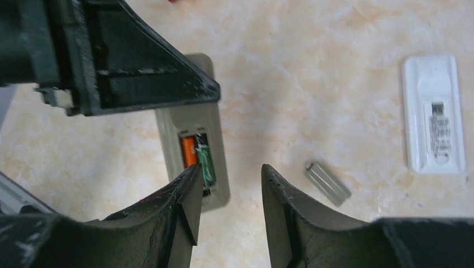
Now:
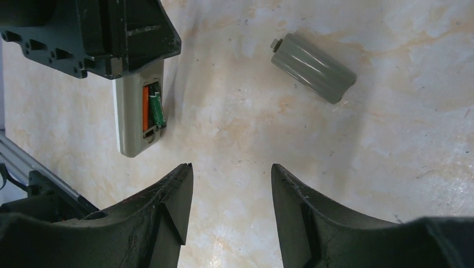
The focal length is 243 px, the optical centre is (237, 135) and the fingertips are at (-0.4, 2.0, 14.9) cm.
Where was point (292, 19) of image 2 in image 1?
[318, 152]
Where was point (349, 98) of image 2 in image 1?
[345, 205]
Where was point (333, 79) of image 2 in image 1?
[339, 193]
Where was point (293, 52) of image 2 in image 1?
[318, 172]
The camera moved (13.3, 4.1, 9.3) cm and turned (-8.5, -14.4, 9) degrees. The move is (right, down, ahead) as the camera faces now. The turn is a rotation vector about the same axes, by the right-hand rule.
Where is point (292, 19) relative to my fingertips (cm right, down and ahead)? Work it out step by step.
Same point in image 1: (318, 152)
Lens distortion: small
Corrected for the turn = (318, 152) rotated by (8.5, 14.4, -9) degrees = (393, 96)
Parallax in x = 393 - 292 = 101 px
Pixels from centre = 393 - 237 = 156 px
Depth = (focal length · move right - pixels from centre · move ahead) / parallax = (243 · 13.3 - 156 · 9.3) / 101 = (3231.9 - 1450.8) / 101 = 1781.1 / 101 = 17.6 cm
Right of the camera ≈ 4.1 cm
Down from the camera ≈ -8.5 cm
Offset = (right, down, depth) - fingertips = (4.1, -8.5, 17.6) - (-0.4, 2.0, 14.9) = (4.5, -10.5, 2.7) cm
Would the fingertips close on that exact spot? no
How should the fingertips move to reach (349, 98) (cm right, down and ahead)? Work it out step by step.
Same point in image 1: (345, 205)
Lens distortion: small
Corrected for the turn = (345, 205) rotated by (8.5, 14.4, -9) degrees = (433, 150)
Parallax in x = 433 - 349 = 84 px
Pixels from centre = 433 - 237 = 196 px
Depth = (focal length · move right - pixels from centre · move ahead) / parallax = (243 · 13.3 - 196 · 9.3) / 84 = (3231.9 - 1822.8) / 84 = 1409.1 / 84 = 16.8 cm
Right of the camera = (x - centre x) · depth / focal length = (349 - 237) · 16.8 / 243 = 7.7 cm
Down from the camera = (y - centre y) · depth / focal length = (98 - 135) · 16.8 / 243 = -2.6 cm
Offset = (right, down, depth) - fingertips = (7.7, -2.6, 16.8) - (-0.4, 2.0, 14.9) = (8.1, -4.6, 1.9) cm
Would the fingertips close on that exact spot? no
